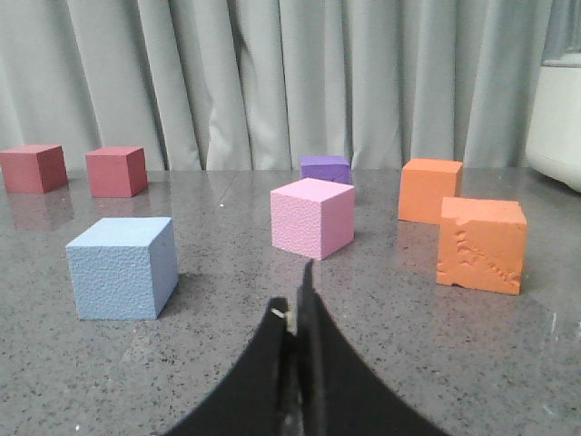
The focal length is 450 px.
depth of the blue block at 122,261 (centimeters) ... 32.1
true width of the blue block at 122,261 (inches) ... 3.2
